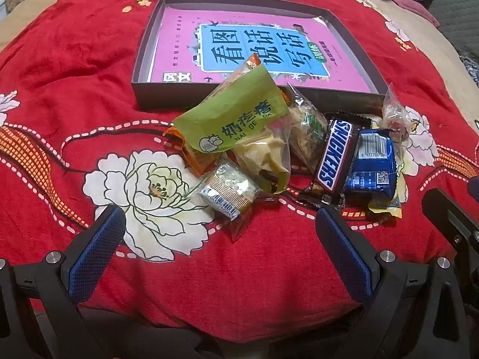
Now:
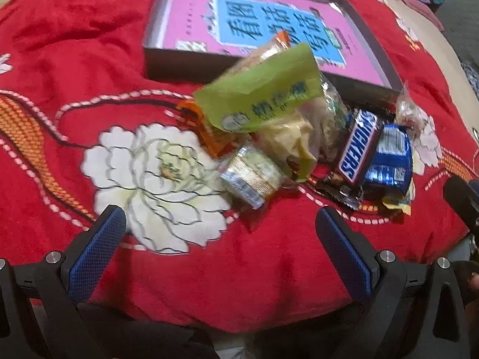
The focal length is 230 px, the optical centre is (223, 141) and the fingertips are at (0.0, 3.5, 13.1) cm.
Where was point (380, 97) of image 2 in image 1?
[365, 104]
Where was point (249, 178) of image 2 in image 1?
[224, 192]
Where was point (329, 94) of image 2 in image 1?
[303, 109]
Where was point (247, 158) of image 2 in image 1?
[223, 175]
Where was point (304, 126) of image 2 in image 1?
[272, 142]
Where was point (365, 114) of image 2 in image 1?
[340, 123]
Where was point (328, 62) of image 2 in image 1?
[311, 77]
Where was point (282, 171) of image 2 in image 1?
[257, 185]
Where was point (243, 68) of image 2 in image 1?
[217, 94]
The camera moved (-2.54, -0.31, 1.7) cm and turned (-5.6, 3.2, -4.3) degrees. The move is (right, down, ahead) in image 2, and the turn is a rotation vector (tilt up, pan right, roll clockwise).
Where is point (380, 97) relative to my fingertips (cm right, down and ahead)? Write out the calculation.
In image 1: (365, 104)
Lens distortion: too large to triangulate
Depth by eye ~ 22.2 cm
Right of the camera ~ 18.7 cm
Down from the camera ~ -5.3 cm
From the fingertips = (right, down, depth) - fingertips = (18.7, -5.3, 22.2) - (0.0, 3.5, 13.1) = (18.7, -8.8, 9.1) cm
Between the fingers? no
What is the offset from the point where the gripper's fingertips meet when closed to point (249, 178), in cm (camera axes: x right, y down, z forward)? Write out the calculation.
In image 1: (224, 192)
Lens distortion: small
With the camera's turn undone = (224, 192) rotated by (5.6, -3.2, 4.3) degrees = (208, 168)
Shift in x = 208 - 249 = -41 px
Pixels from centre = 208 - 223 = -15 px
Depth = (focal length * move right - pixels from centre * move ahead) / shift = (230 * (-2.54) - (-15) * 1.7) / (-41) = (-584.2 - (-25.5)) / (-41) = -558.7 / (-41) = 13.6 cm
Right of the camera = (x - centre x) * depth / focal length = (249 - 223) * 13.6 / 230 = 1.5 cm
Down from the camera = (y - centre y) * depth / focal length = (178 - 141) * 13.6 / 230 = 2.2 cm
From the fingertips = (right, down, depth) - fingertips = (1.5, 2.2, 13.6) - (0.0, 3.5, 13.1) = (1.5, -1.3, 0.5) cm
Between the fingers? maybe
